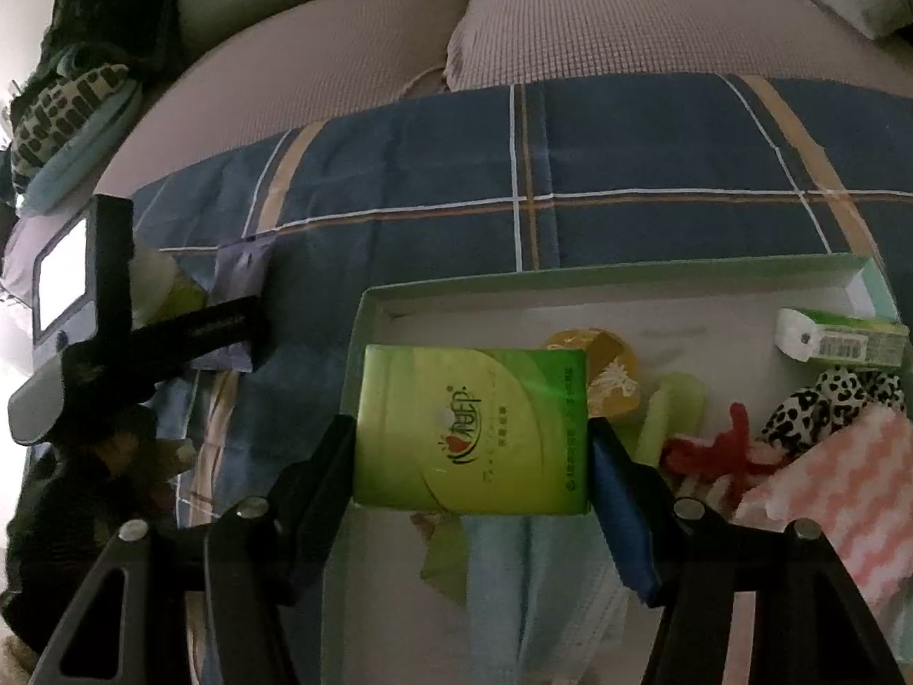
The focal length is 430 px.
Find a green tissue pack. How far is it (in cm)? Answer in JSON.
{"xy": [469, 430], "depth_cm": 10.6}
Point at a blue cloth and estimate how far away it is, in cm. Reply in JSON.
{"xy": [528, 595], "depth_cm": 13.0}
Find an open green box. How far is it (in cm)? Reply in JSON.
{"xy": [606, 275], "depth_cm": 20.4}
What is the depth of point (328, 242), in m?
0.293
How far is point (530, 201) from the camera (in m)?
0.269
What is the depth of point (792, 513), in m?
0.112
